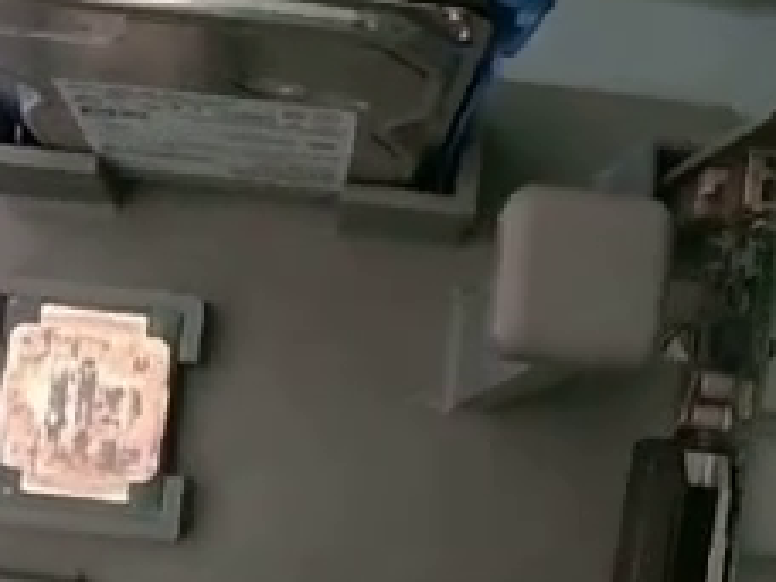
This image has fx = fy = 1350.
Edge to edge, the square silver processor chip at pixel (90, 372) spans 4.3 centimeters.
